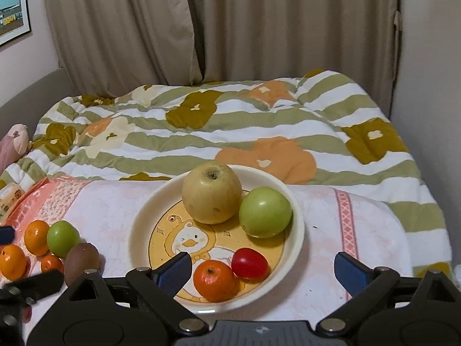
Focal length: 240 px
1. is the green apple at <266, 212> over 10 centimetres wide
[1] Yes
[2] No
[2]
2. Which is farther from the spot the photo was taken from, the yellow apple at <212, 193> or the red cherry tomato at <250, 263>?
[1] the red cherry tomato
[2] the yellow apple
[2]
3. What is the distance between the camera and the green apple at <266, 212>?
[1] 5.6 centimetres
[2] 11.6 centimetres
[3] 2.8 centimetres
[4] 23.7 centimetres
[4]
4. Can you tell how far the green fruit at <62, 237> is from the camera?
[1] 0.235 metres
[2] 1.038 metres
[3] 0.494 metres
[1]
